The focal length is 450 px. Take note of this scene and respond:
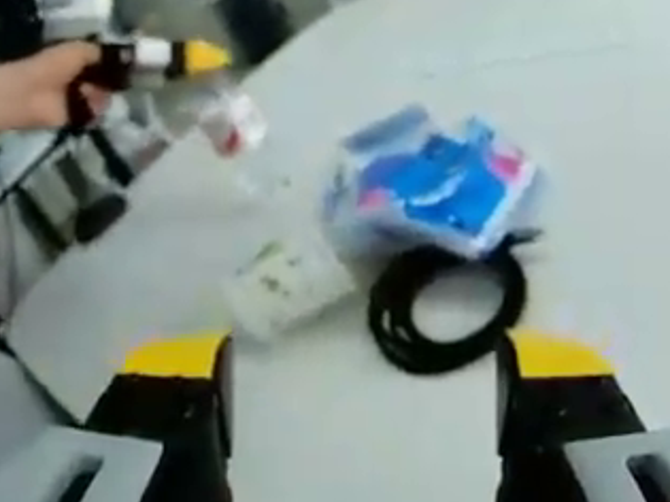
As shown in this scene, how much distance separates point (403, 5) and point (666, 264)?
0.867m

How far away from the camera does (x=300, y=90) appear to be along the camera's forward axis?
0.717m

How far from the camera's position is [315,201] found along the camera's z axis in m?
0.454

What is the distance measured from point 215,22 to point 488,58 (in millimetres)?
4191

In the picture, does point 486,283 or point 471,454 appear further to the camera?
point 486,283

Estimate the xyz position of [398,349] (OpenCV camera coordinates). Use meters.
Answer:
(0.039, 0.063, 0.278)

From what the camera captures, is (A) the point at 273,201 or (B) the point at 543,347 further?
(A) the point at 273,201

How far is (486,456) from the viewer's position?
213mm

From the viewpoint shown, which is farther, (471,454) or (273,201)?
(273,201)

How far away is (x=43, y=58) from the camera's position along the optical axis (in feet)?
1.018

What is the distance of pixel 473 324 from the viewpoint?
277 millimetres

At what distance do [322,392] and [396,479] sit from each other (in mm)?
82

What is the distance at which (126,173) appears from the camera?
2.742ft

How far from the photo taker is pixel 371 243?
33.3 centimetres

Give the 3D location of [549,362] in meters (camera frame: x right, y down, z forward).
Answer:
(0.047, 0.028, 0.092)

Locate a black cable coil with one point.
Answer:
(447, 307)

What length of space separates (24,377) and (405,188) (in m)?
0.457

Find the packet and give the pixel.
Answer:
[437, 183]

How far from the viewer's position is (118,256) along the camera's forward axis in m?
0.534
